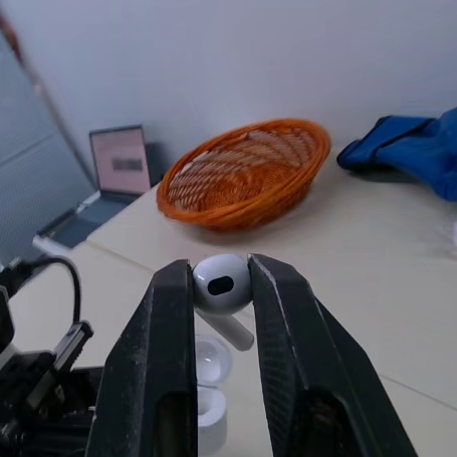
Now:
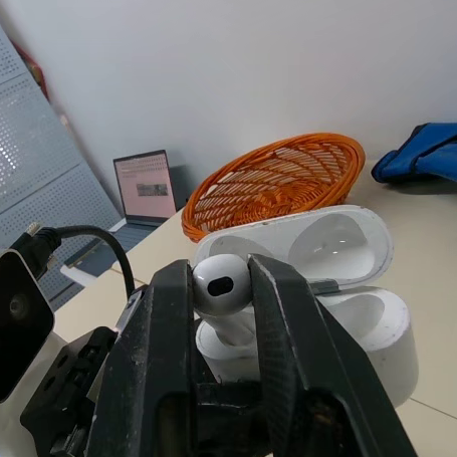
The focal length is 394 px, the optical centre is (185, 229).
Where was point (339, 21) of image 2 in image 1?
[315, 11]
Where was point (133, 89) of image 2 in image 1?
[110, 62]
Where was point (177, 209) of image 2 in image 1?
[151, 185]
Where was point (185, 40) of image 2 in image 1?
[165, 16]
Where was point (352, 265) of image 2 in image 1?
moved
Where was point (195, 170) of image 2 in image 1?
[171, 146]
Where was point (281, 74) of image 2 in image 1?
[258, 58]
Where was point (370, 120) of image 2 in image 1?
[338, 108]
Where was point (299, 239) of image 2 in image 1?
moved
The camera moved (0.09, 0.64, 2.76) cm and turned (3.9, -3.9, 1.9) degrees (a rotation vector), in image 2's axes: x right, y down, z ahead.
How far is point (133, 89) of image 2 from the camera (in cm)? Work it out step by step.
In image 1: (110, 62)
Lens distortion: small
Corrected for the turn = (110, 62) rotated by (-3.9, 3.9, -1.9) degrees = (134, 96)
Disparity in y = 96 - 89 = 7 px, too small to triangulate
Estimated depth ≈ 103.3 cm
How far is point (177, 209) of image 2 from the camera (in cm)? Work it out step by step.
In image 1: (151, 185)
Lens distortion: small
Corrected for the turn = (151, 185) rotated by (-3.9, 3.9, -1.9) degrees = (177, 213)
Disparity in y = 213 - 209 = 4 px, too small to triangulate
Estimated depth ≈ 101.6 cm
